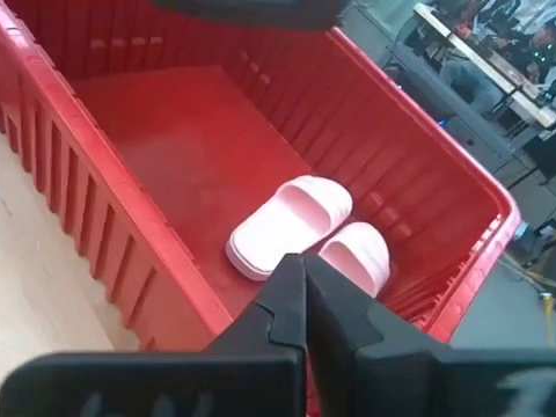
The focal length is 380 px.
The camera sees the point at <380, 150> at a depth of 0.573 meters.
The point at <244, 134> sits 0.653 meters from the camera.
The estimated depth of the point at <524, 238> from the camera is 2.837 meters.
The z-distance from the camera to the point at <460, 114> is 2.849 meters.
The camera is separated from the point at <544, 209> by 3.293 meters.
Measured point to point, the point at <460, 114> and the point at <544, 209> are 1.275 meters apart.
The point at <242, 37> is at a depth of 0.678 meters.
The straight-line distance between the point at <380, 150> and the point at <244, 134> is 0.231 meters.
